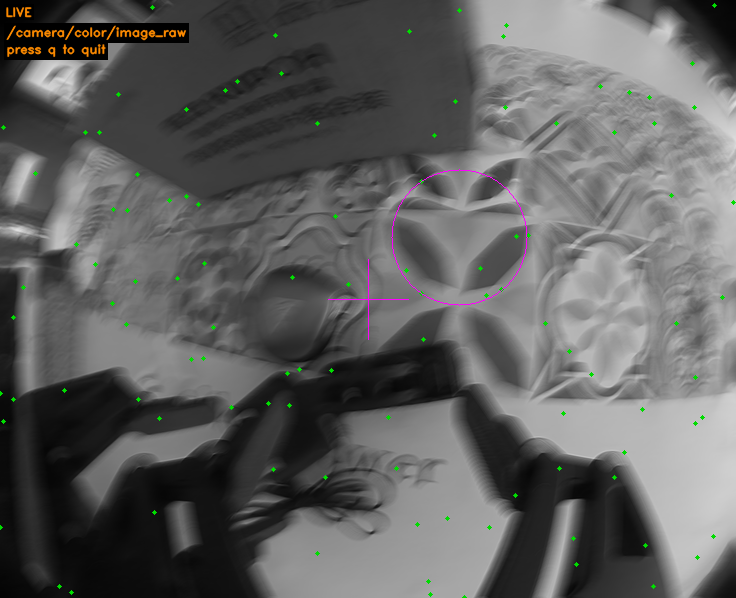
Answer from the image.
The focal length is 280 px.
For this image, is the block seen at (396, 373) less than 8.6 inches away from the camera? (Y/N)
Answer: Y
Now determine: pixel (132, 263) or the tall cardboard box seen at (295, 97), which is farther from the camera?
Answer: Pixel (132, 263) sits farther back.
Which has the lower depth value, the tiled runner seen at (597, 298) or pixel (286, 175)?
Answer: The tiled runner seen at (597, 298), I think.
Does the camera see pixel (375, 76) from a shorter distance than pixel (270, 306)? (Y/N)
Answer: Y
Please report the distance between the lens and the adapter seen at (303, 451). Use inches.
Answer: 5.3 inches.
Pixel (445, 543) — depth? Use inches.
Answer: It's 5.2 inches away.
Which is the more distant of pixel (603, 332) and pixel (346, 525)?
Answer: Pixel (346, 525) is more distant.
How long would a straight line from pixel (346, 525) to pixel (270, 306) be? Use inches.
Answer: Roughly 5.8 inches.
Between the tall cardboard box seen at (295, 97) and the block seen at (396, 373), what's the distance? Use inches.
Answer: They're about 5.4 inches apart.
